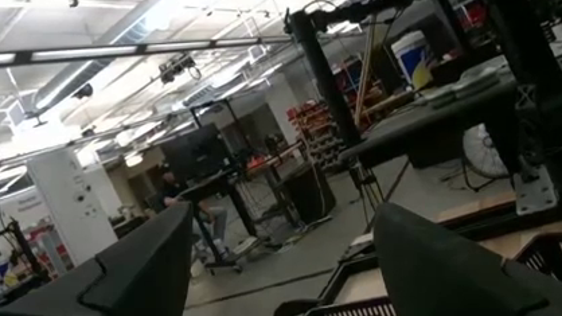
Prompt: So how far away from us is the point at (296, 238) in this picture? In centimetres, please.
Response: About 462.6 cm

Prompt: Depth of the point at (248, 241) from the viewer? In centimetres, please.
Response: About 482.8 cm

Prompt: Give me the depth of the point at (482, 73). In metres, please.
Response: About 1.031 m

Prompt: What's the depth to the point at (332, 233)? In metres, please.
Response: About 4.206 m

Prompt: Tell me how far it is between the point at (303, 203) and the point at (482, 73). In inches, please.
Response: About 151.3 in

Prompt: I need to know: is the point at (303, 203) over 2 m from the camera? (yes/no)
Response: Yes

